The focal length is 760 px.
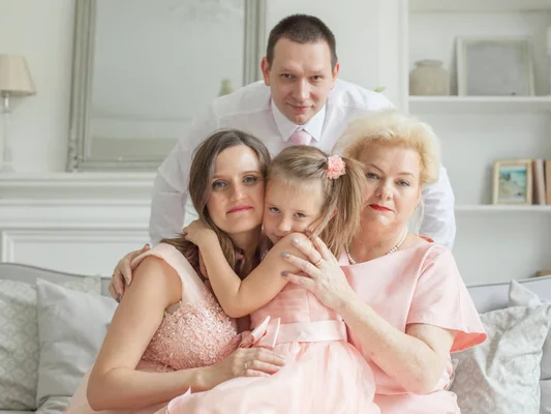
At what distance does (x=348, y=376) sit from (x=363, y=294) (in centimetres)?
23

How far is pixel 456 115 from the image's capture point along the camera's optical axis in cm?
436

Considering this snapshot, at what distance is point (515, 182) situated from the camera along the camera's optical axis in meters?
4.20

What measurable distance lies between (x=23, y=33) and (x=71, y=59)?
0.30 meters

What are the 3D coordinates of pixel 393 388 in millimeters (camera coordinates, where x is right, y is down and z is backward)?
(256, 394, -1656)

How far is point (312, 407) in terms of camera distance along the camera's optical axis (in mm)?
1498

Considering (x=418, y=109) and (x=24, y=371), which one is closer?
(x=24, y=371)

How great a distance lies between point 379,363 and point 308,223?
33cm

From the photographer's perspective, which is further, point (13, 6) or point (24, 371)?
point (13, 6)

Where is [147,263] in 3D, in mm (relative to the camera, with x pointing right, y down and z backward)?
(-278, 122, -1659)

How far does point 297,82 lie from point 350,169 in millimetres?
739

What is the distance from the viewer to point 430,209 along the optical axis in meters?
2.69

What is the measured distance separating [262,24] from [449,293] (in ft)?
8.83

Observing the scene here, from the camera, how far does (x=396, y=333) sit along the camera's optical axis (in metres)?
1.58

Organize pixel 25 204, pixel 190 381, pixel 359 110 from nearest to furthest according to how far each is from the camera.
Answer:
pixel 190 381 → pixel 359 110 → pixel 25 204

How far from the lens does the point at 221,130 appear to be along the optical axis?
1771 mm

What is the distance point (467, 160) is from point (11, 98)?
255 centimetres

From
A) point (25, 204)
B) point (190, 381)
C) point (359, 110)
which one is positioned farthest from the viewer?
point (25, 204)

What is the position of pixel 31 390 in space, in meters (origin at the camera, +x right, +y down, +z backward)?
(-0.85, 0.64, -2.68)

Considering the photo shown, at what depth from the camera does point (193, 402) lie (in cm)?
142

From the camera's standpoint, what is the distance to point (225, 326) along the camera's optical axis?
165 cm

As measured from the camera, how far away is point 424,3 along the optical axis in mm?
4299
